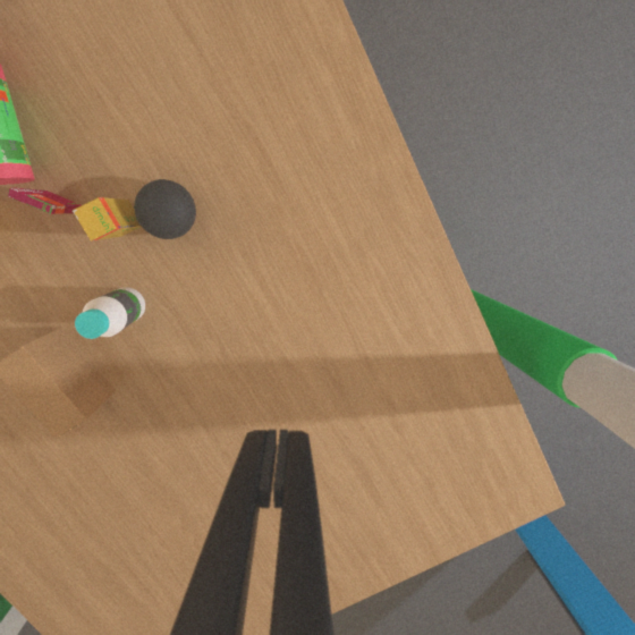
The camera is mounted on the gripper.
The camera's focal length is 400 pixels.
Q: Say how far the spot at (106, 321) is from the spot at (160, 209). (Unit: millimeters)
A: 134
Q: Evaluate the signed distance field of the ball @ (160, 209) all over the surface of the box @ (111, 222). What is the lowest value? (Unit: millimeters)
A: 10
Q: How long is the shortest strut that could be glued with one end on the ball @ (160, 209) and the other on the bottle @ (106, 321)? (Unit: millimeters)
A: 82
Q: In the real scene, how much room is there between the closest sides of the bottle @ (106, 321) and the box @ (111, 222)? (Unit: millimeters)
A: 64
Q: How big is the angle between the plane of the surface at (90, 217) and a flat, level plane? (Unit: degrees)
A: 0
